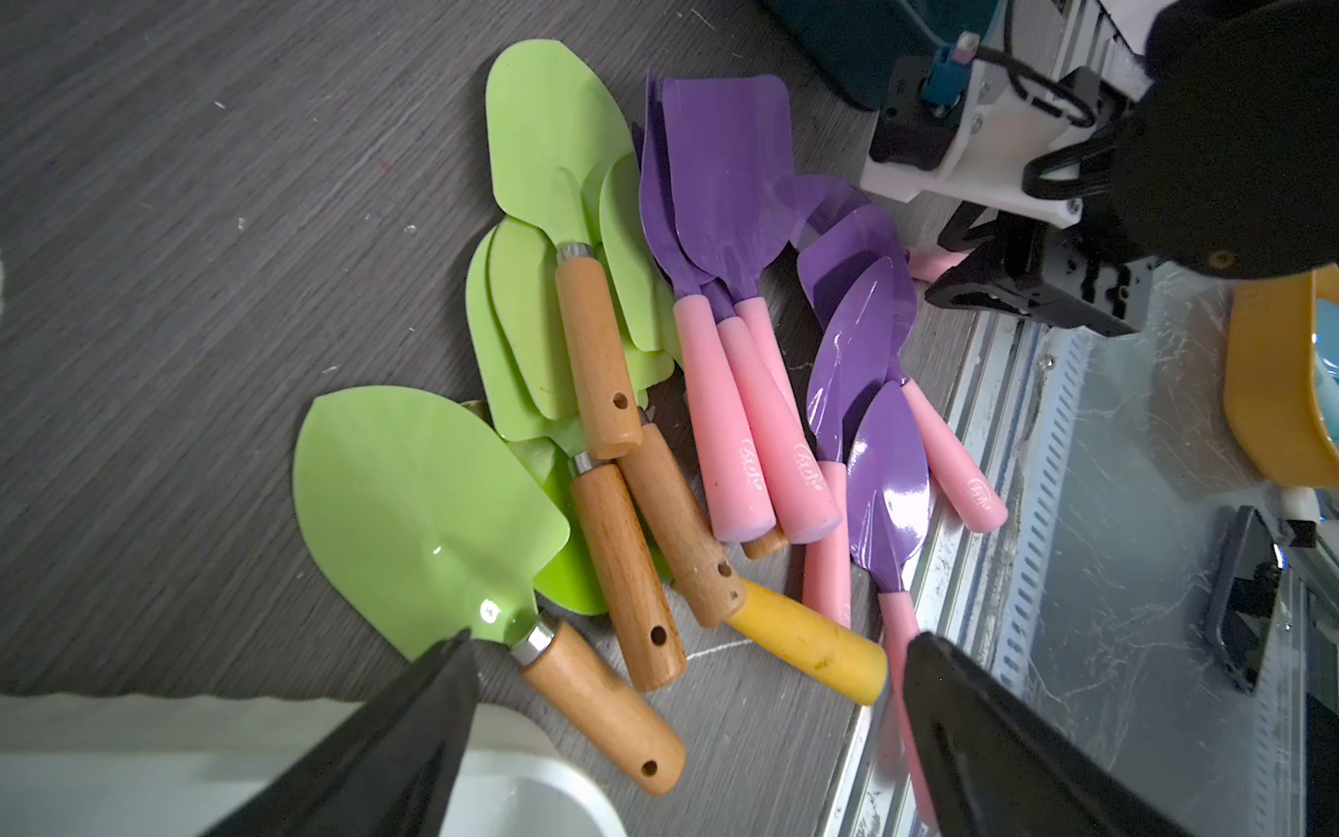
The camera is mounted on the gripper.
Measured along its longest side, the brown handle at (607, 399) is about 8 centimeters.
Weighing the brown handle at (607, 399) against the pink handle at (983, 513) for camera distance, the nearer is the brown handle.
The camera is separated from the purple shovel at (727, 117) by 23 centimeters.
To fit around the brown handle at (607, 399), the fingers should spread 2 centimeters.
